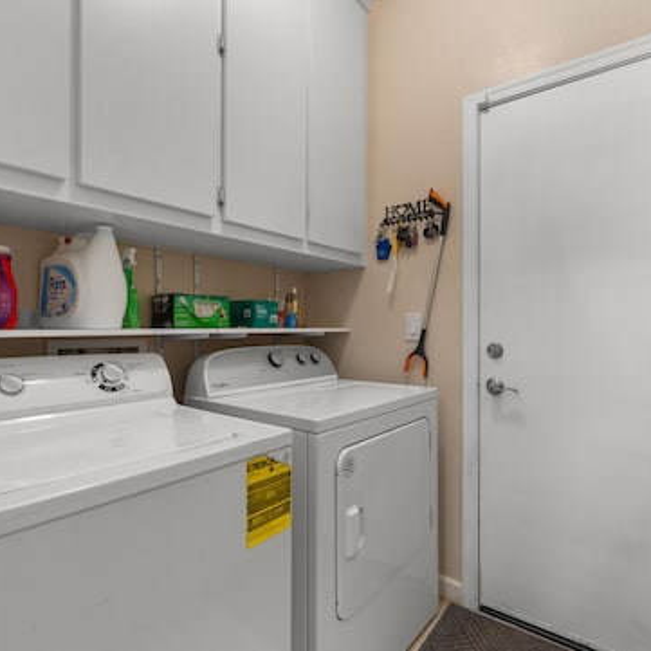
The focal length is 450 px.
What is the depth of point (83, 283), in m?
1.448
